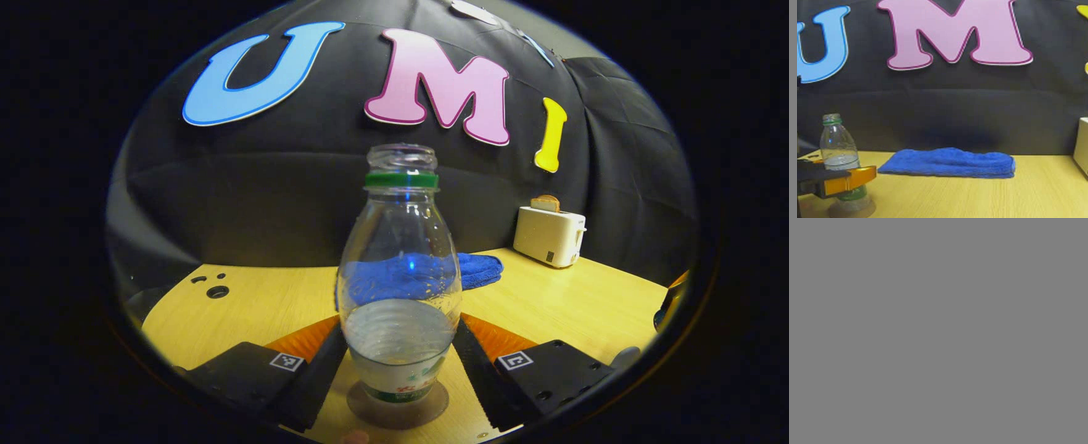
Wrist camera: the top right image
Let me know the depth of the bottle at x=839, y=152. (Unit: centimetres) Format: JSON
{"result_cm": 30.4}
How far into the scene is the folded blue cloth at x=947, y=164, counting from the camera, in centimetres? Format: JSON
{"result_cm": 55.6}
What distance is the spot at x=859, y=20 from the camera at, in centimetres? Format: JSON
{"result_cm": 58.4}
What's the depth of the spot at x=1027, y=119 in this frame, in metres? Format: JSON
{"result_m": 0.580}
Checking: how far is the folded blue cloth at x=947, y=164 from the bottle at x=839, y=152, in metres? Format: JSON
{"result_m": 0.324}
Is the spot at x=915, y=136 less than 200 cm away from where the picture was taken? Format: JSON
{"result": true}
